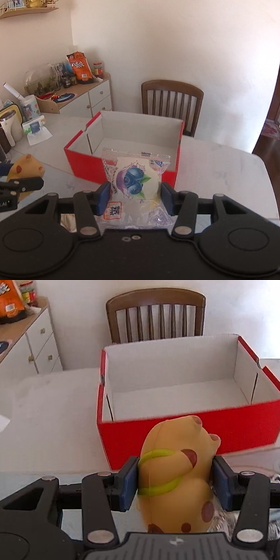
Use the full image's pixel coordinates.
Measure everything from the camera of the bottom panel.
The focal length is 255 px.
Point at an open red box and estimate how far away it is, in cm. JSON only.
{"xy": [240, 425], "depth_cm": 36.0}
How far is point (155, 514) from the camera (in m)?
0.12
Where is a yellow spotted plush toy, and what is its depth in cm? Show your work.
Location: (178, 463)
Endpoints: (138, 472), (210, 475)
Size in pixels = sqrt((210 - 138)^2 + (475 - 472)^2) = 72 px
Physical size ≈ 3.7 cm
Distance from the camera = focal length * physical size / size in pixels = 255 * 3.7 / 72 = 13.1 cm
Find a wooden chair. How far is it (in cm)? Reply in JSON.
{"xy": [157, 297], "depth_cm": 109.1}
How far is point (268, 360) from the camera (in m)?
0.64
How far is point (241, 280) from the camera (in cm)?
111.3
